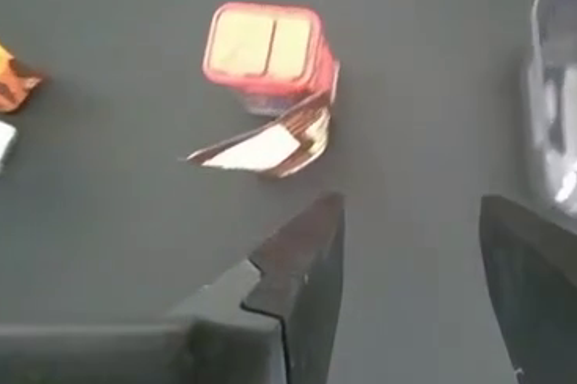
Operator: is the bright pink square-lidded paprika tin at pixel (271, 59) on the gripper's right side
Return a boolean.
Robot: False
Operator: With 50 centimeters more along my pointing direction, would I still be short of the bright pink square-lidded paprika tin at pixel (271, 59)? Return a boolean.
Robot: False
